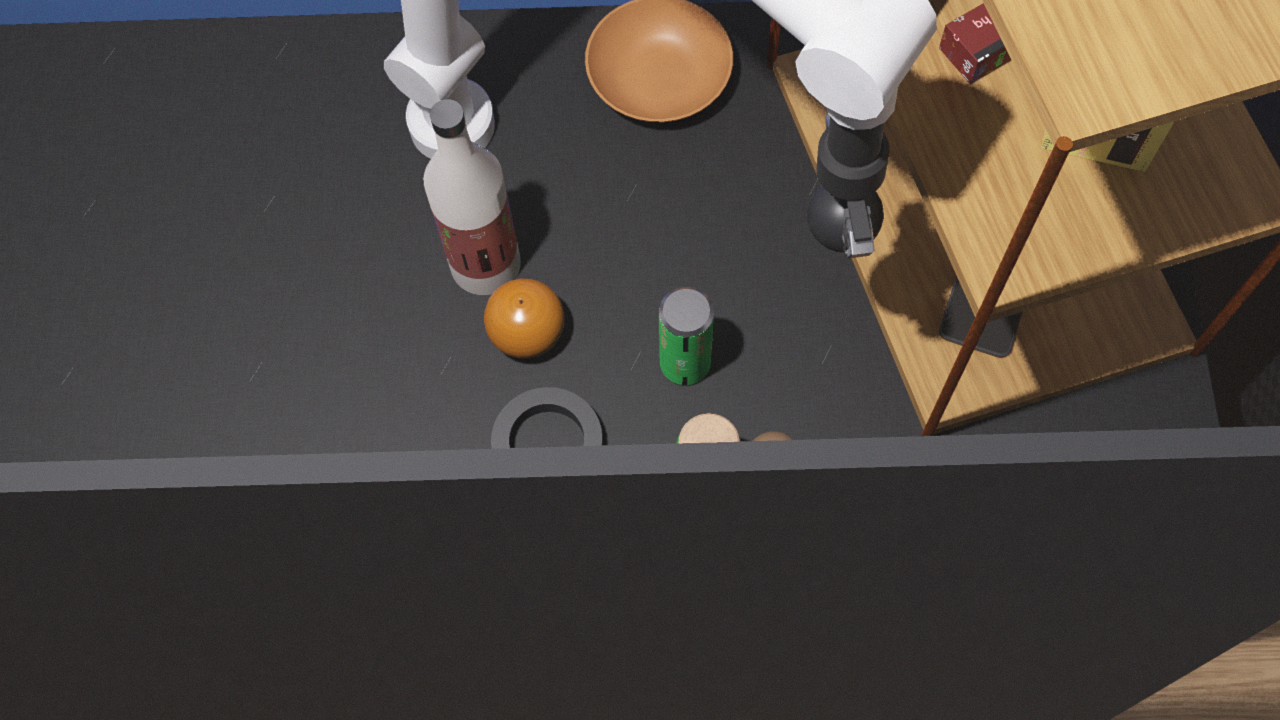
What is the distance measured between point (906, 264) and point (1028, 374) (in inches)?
6.75

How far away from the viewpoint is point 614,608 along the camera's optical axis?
51.32 inches

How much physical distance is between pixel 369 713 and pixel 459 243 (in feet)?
2.063

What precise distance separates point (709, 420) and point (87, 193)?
754mm

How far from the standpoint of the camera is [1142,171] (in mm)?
1296

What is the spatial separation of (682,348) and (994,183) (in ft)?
1.119

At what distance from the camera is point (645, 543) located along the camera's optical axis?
1111mm

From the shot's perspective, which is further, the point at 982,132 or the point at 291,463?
the point at 982,132

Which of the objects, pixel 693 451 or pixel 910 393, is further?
pixel 910 393

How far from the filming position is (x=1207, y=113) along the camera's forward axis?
1317 mm

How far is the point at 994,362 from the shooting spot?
1.534 meters

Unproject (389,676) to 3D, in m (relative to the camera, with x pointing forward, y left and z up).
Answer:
(1.567, 0.263, -0.332)

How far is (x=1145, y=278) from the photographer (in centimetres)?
156.7

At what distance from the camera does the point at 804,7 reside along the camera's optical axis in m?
1.050

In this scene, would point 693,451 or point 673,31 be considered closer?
point 693,451

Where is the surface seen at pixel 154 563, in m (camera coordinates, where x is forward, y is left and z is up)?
(1.130, 0.367, -0.154)

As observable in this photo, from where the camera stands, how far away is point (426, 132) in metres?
1.630
